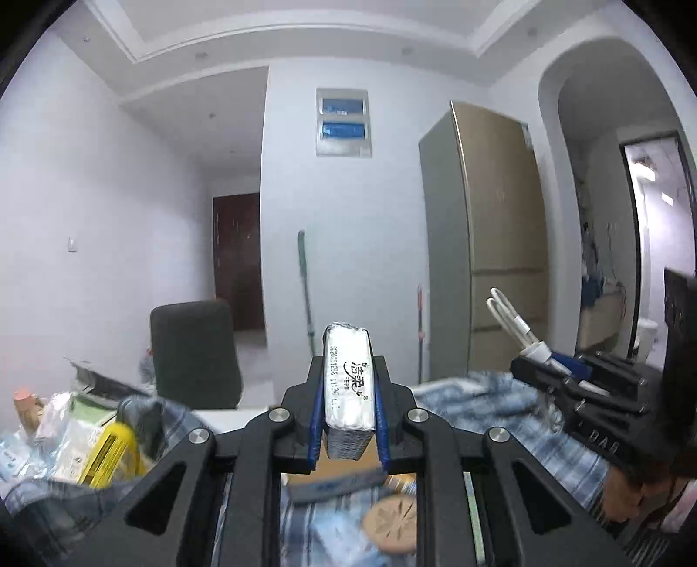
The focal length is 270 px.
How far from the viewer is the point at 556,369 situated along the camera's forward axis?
140mm

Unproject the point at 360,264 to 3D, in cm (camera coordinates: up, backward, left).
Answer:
(16.7, -148.5, -7.0)

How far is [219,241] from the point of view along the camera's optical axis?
3.818 meters

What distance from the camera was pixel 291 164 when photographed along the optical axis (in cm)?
137.1

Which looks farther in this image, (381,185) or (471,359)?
(381,185)

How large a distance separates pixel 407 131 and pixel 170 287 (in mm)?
2677

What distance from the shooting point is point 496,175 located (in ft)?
3.320

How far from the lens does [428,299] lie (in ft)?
5.111

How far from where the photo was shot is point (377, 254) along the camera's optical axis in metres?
1.493

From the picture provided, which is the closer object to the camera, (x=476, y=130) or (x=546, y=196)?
(x=476, y=130)

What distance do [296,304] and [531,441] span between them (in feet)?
4.263

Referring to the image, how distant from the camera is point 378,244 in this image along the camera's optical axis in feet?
4.885

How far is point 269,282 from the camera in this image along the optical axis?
142.0 cm

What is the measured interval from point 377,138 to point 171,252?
240.3cm

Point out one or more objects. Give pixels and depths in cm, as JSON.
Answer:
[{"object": "plaid cloth", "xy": [488, 393], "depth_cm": 43.9}]

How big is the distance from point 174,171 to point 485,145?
301.2cm

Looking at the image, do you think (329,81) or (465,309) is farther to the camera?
(329,81)

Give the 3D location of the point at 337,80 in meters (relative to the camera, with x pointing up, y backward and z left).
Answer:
(1.389, -1.335, 0.068)
